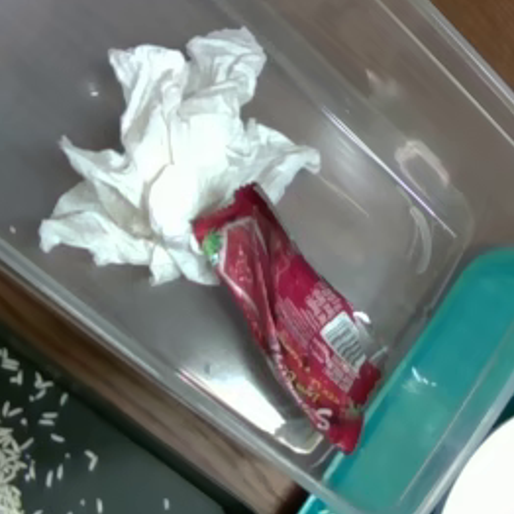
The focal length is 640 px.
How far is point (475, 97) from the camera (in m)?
0.286
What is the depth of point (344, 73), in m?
0.347
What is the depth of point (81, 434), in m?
0.301
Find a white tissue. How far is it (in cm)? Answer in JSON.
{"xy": [195, 155], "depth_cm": 27.5}
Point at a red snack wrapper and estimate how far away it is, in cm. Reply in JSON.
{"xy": [299, 314], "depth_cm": 31.0}
